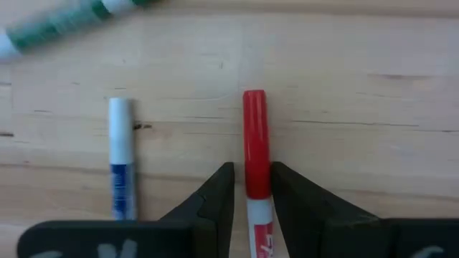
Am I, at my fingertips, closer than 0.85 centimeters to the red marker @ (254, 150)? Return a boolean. false
